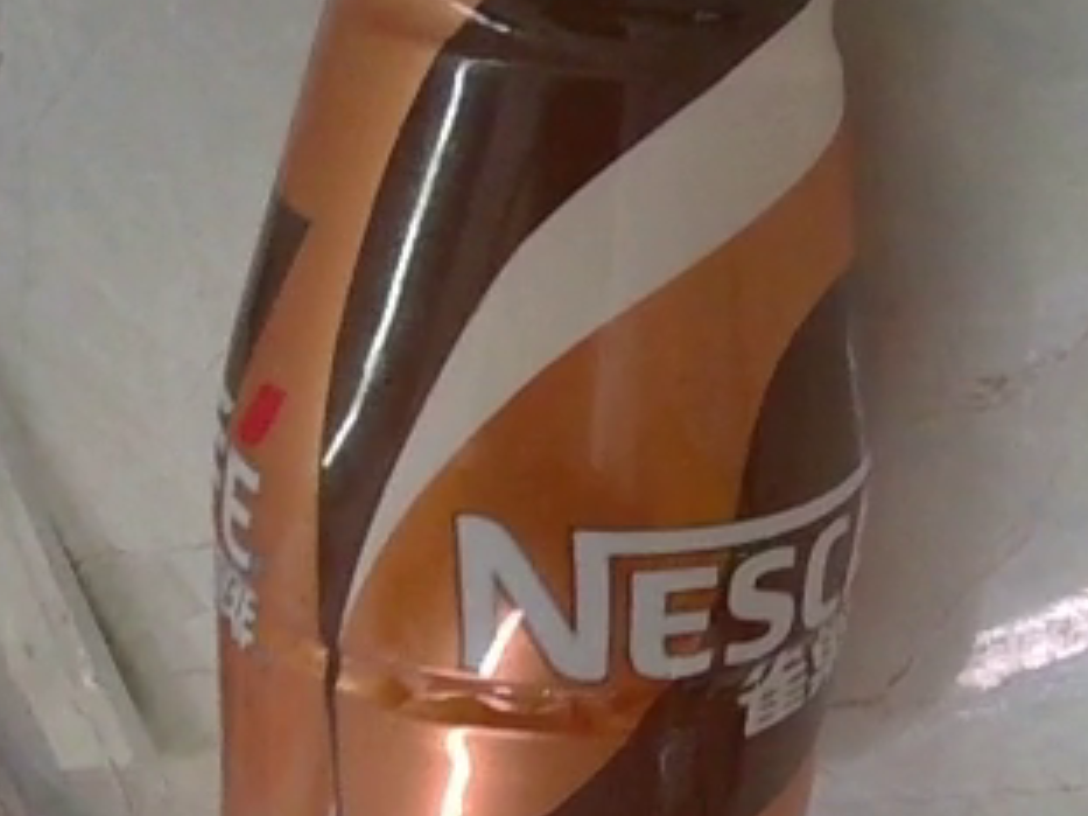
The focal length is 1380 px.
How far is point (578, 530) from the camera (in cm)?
10.1
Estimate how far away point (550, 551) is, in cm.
10.1
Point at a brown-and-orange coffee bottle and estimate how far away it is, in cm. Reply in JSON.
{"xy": [575, 530], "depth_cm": 10.1}
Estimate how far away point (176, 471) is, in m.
0.206
